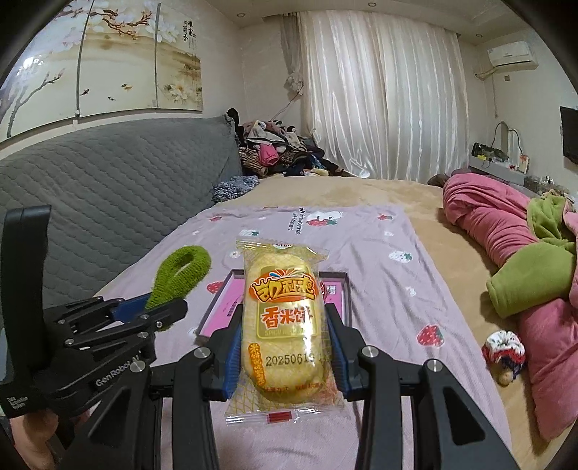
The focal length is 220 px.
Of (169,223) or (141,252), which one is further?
(169,223)

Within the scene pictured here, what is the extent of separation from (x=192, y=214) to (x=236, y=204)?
0.256 meters

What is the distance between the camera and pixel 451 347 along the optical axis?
0.318 metres

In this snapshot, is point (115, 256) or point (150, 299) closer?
point (150, 299)

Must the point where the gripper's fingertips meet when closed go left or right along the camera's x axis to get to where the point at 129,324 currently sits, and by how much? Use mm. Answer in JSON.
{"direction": "left", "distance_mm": 106}

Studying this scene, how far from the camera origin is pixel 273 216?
934mm

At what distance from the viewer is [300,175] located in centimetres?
183.0

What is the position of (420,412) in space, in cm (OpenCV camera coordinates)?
(4.5, 5.4, 5.0)

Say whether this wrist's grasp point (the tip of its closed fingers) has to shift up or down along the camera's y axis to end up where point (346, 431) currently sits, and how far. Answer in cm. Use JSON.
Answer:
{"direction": "down", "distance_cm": 22.1}

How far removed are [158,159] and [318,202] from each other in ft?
2.772

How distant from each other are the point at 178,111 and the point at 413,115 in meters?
2.496

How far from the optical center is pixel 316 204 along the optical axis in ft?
3.508

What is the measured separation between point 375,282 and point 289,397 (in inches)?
19.66

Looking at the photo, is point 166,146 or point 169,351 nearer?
point 169,351

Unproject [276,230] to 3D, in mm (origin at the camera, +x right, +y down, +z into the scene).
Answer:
(-40, -82, 816)

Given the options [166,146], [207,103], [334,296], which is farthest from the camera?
[207,103]

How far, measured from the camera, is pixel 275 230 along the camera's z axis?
2.677 ft

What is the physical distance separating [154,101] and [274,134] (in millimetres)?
1174

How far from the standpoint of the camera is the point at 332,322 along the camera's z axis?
0.320 ft

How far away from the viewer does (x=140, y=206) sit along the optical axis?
2.606 feet

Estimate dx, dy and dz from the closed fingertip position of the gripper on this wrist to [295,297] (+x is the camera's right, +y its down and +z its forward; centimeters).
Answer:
(0.3, -1.5, -2.4)

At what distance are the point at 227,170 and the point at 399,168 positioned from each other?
6.637 feet

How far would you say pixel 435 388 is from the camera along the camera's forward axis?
0.164 feet

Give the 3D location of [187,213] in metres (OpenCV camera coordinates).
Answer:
(-0.537, -0.214, 1.098)

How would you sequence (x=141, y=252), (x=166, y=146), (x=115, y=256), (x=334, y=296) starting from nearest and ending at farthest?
(x=334, y=296), (x=115, y=256), (x=141, y=252), (x=166, y=146)

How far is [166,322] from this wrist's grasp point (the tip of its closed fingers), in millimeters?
98

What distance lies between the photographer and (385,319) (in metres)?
0.424
